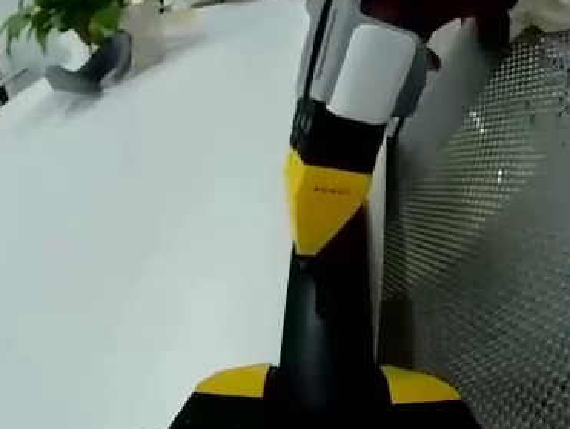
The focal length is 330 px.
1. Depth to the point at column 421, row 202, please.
approx. 174 millimetres
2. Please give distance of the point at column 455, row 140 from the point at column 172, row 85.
approx. 380 millimetres
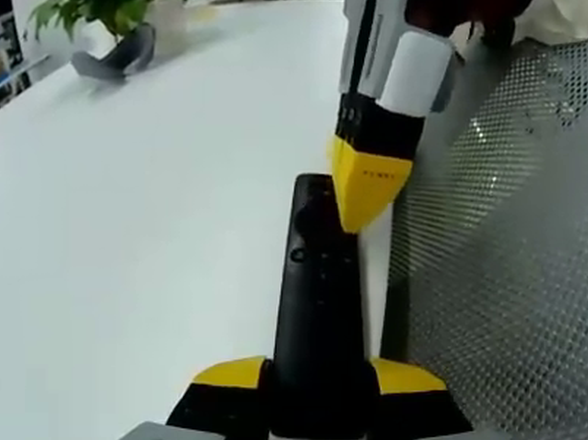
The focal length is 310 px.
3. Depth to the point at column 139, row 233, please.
approx. 190 millimetres
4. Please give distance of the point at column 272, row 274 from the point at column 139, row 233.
approx. 98 millimetres
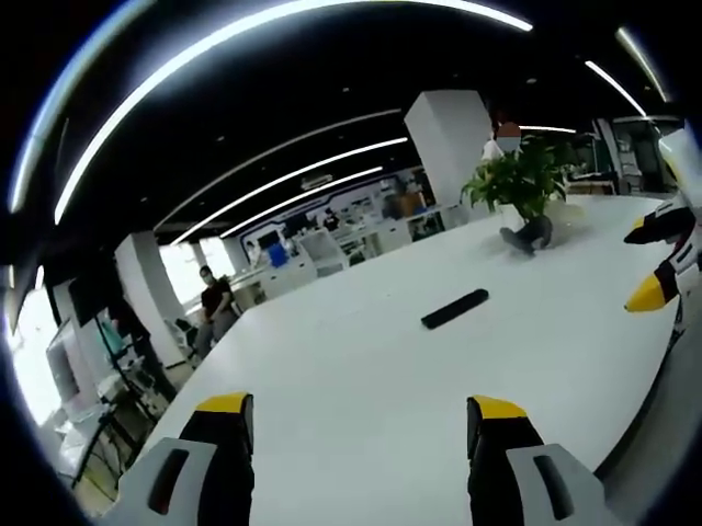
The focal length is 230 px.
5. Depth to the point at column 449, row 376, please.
approx. 278 millimetres
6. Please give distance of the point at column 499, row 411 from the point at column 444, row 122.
approx. 3384 millimetres
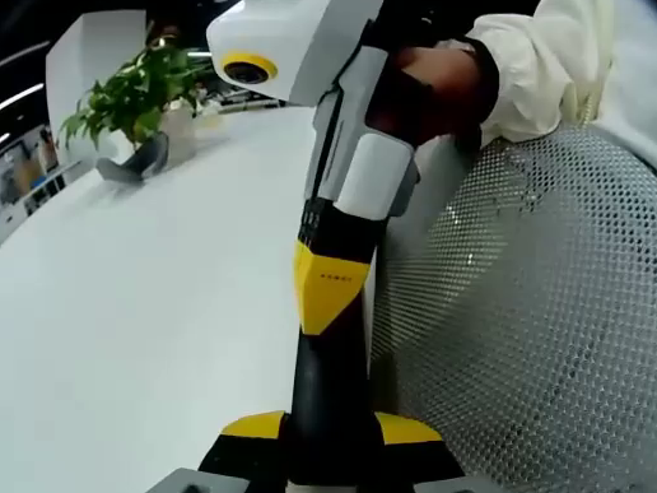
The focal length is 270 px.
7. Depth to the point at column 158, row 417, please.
approx. 106 millimetres
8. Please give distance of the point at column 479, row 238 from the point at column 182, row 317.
approx. 200 millimetres
